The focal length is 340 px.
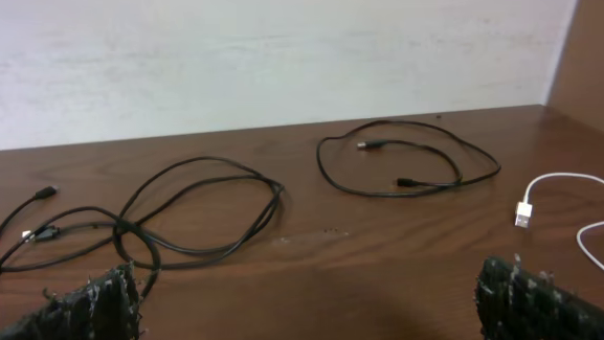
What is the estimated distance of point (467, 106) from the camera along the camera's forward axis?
0.660 meters

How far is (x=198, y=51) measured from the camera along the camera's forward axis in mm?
544

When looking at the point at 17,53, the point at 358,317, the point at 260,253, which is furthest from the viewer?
the point at 17,53

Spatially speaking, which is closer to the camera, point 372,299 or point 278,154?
point 372,299

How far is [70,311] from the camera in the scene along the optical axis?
0.072 m

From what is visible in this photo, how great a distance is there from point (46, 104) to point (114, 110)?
4.11 inches

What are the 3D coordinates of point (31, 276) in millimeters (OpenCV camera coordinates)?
(-265, 105, 328)

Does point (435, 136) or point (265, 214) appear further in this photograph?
point (435, 136)

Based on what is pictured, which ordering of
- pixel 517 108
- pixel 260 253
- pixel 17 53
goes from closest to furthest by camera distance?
pixel 260 253
pixel 17 53
pixel 517 108

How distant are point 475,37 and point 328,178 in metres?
0.388

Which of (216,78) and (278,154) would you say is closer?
(278,154)

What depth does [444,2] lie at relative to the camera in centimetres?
55.9

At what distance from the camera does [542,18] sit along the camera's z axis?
0.592 meters

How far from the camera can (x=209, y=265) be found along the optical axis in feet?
1.090

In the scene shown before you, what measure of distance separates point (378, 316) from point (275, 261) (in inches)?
4.33

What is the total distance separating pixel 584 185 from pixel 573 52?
1.034ft

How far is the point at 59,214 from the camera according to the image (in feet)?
1.347

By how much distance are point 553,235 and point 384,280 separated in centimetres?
19.2

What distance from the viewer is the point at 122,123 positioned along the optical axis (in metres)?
0.584

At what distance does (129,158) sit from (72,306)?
515 mm

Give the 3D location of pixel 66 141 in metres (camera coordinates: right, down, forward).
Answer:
(-0.410, -0.049, 0.586)

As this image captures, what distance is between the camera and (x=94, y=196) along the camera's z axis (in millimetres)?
446

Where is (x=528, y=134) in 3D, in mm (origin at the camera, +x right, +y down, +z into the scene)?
(373, -59, 557)
